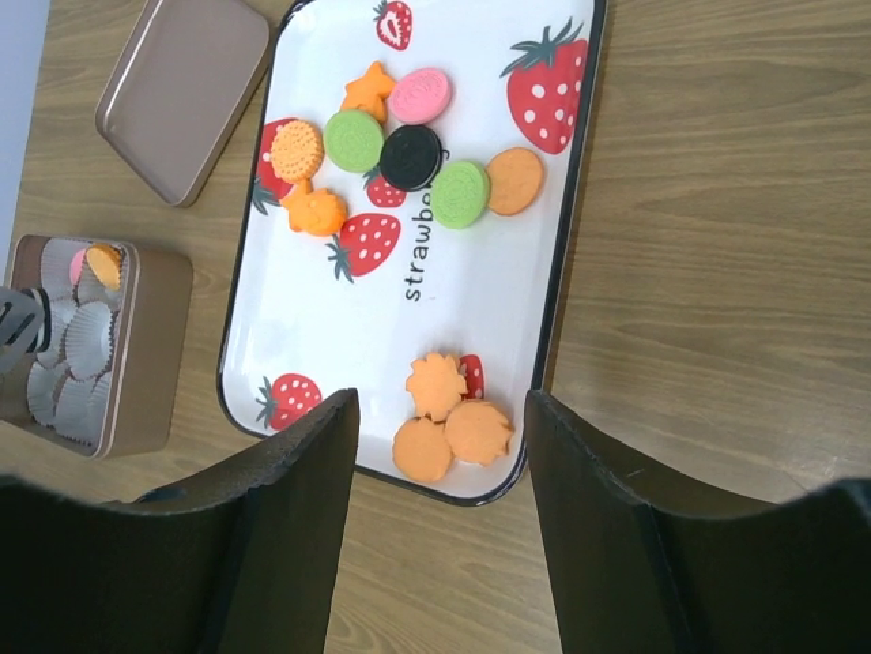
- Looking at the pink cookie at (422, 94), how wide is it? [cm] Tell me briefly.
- The physical width of the pink cookie at (422, 94) comes out to 4cm.
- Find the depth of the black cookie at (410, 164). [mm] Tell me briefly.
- The black cookie at (410, 164) is at a depth of 362mm.
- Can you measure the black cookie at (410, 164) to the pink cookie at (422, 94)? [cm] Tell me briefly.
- distance from the black cookie at (410, 164) to the pink cookie at (422, 94) is roughly 5cm
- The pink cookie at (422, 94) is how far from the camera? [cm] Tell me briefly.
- Measured from the camera, the pink cookie at (422, 94) is 36cm away.
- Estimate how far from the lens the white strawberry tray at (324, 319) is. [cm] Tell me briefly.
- Along the camera's viewing axis, the white strawberry tray at (324, 319) is 40cm out.
